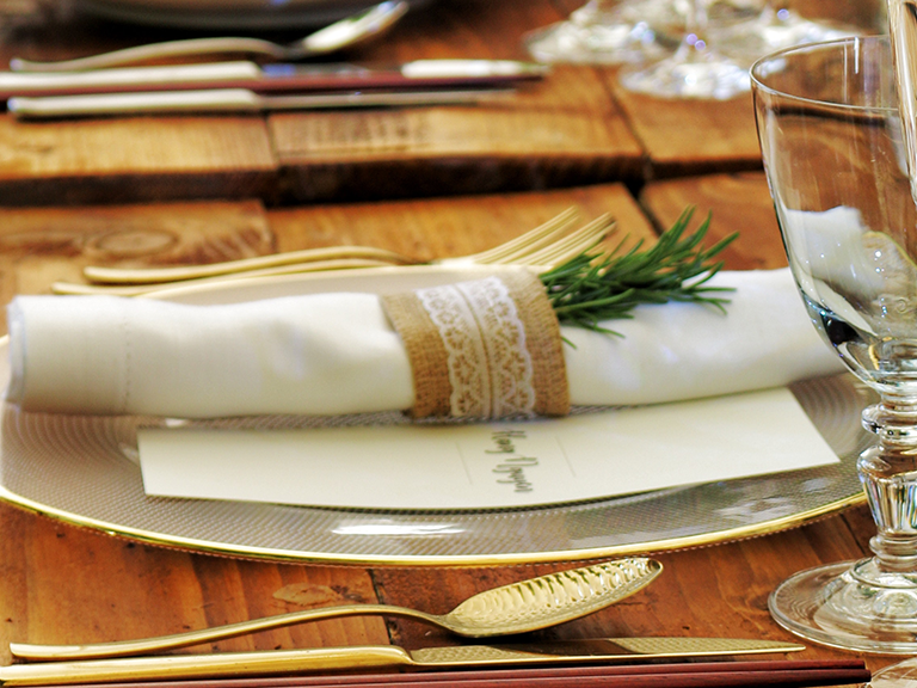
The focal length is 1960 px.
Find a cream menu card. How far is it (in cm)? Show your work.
Pixel: (491, 456)
Endpoints: (143, 477), (823, 442)
Size in pixels = sqrt((823 - 143)^2 + (477 - 442)^2) = 681 px
Real size: about 21.0 cm
Depth = focal length * real size / size in pixels = 1960 * 21.0 / 681 = 60.4 cm
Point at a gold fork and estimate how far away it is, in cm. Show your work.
Pixel: (346, 257)
Endpoints: (53, 287), (610, 228)
Size in pixels = sqrt((610 - 53)^2 + (287 - 228)^2) = 560 px
Real size: about 21.2 cm
Depth = focal length * real size / size in pixels = 1960 * 21.2 / 560 = 74.2 cm
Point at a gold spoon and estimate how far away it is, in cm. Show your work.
Pixel: (461, 621)
Endpoints: (17, 655), (657, 572)
Size in pixels = sqrt((657 - 17)^2 + (655 - 572)^2) = 645 px
Real size: about 17.8 cm
Depth = focal length * real size / size in pixels = 1960 * 17.8 / 645 = 54.1 cm
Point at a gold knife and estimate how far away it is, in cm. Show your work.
Pixel: (386, 656)
Endpoints: (0, 675), (795, 644)
Size in pixels = sqrt((795 - 0)^2 + (675 - 644)^2) = 796 px
Real size: about 21.0 cm
Depth = focal length * real size / size in pixels = 1960 * 21.0 / 796 = 51.7 cm
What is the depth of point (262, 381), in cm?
61.2
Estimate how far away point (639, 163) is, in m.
0.894
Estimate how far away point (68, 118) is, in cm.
93.2
